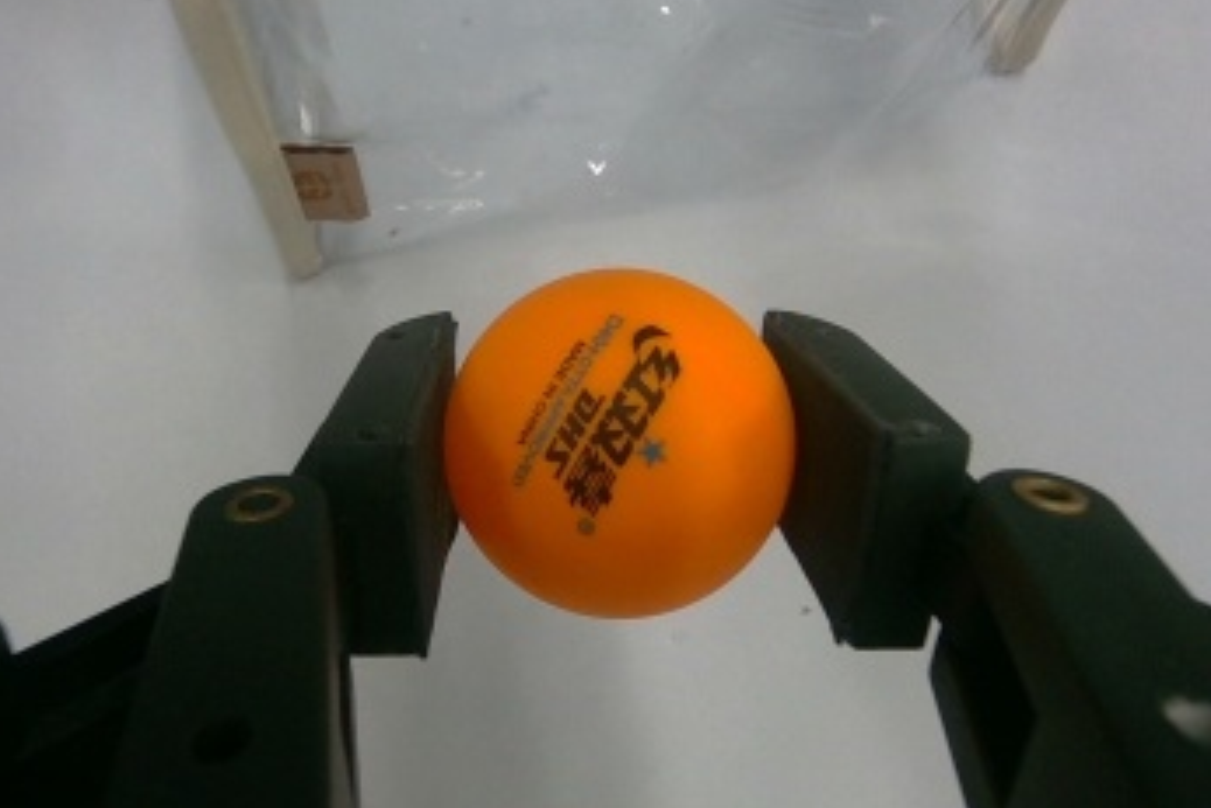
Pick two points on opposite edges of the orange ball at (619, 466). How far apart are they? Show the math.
Actual span: about 4.2 cm
Edges: (619, 271), (619, 613)
Apparent span = 613 - 271 = 342 px
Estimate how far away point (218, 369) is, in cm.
23.3
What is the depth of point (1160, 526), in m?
0.21
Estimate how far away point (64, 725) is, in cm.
6.2
